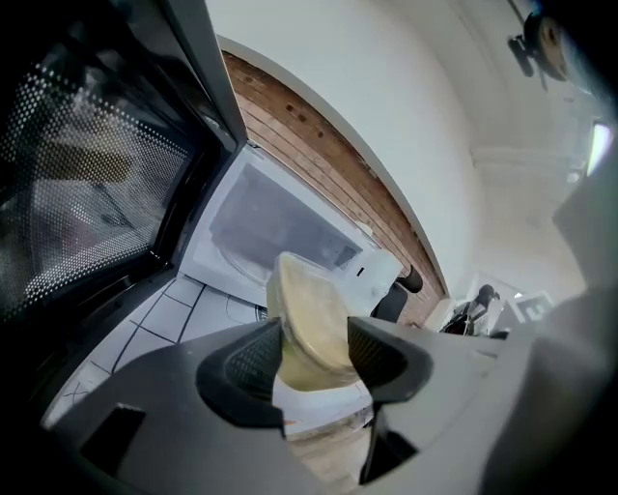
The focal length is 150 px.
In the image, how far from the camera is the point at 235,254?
0.982 ft

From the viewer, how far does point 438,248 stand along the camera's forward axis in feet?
3.456

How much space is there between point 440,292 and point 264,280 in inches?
102.85

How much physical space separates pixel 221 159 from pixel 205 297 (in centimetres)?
21.6

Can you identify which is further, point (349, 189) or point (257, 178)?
point (349, 189)

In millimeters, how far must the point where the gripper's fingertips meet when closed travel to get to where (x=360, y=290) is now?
232

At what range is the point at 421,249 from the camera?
1.146 m

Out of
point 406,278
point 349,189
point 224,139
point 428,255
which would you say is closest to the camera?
point 224,139

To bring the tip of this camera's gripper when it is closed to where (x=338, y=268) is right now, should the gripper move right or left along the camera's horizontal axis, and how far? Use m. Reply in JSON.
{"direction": "right", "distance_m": 0.060}

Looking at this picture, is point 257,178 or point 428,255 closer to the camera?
point 257,178

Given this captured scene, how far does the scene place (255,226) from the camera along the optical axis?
0.468 meters

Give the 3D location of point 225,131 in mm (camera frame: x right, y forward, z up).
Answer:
(-84, 109, 114)

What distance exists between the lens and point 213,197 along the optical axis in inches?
7.07

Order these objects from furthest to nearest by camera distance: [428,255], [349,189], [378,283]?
[428,255], [349,189], [378,283]

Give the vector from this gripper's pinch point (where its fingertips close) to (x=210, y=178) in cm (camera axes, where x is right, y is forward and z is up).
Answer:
(-12.5, 3.2, 13.4)

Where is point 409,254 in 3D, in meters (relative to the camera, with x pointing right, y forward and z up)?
(0.851, 1.108, -0.066)

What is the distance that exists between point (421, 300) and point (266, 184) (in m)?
2.089

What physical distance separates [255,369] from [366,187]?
89.5cm

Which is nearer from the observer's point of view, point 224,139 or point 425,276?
point 224,139

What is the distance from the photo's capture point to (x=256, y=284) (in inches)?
10.17

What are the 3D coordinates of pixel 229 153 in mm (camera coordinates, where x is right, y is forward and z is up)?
(-97, 143, 112)

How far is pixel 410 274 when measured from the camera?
91.1cm

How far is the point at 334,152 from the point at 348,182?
0.562 feet

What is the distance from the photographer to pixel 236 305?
24.6cm

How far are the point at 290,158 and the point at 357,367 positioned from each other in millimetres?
730

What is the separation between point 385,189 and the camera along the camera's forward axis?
822 millimetres

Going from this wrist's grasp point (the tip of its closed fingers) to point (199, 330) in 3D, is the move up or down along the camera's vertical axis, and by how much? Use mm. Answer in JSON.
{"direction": "down", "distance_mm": 60}
